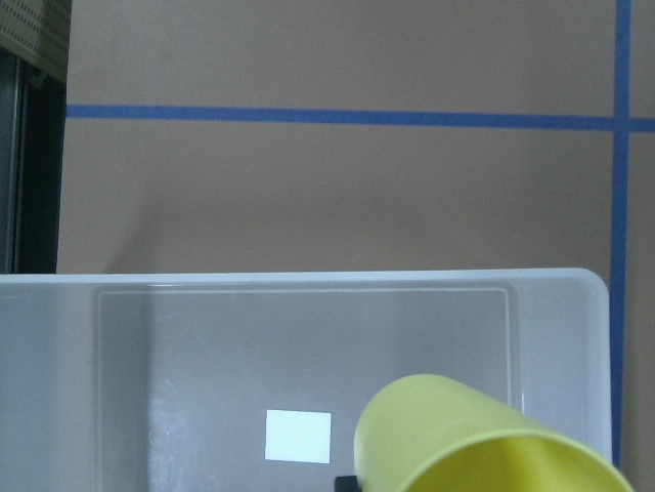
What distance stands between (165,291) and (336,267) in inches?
4.82

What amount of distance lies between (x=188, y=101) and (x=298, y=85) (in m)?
0.079

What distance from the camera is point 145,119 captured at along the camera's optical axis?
342 millimetres

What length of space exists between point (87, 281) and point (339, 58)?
22.0 cm

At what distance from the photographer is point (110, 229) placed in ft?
1.123

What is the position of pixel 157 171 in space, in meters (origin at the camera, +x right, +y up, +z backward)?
(-0.122, 0.055, -0.341)

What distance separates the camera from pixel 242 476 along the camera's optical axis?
334mm

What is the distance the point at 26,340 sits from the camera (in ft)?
1.117

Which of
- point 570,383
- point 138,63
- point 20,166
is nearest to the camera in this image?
point 570,383

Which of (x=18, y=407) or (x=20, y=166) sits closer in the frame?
(x=18, y=407)

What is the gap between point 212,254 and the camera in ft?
1.111

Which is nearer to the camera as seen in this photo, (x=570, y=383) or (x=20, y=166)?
(x=570, y=383)

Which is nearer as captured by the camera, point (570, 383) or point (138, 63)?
point (570, 383)

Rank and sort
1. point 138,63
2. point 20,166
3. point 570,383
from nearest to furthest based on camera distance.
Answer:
1. point 570,383
2. point 138,63
3. point 20,166

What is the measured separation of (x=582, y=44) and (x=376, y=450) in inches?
12.21

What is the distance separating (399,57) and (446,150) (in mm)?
73

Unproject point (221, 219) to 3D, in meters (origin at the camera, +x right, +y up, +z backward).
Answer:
(-0.076, 0.021, -0.339)

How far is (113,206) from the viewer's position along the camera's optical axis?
1.124 ft

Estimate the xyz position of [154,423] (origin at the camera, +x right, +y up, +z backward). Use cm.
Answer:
(-12.4, -12.4, -33.8)

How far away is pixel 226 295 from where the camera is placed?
33.6cm

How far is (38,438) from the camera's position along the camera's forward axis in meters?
0.340

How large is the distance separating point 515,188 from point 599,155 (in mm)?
61

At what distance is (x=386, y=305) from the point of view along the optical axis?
1.082ft
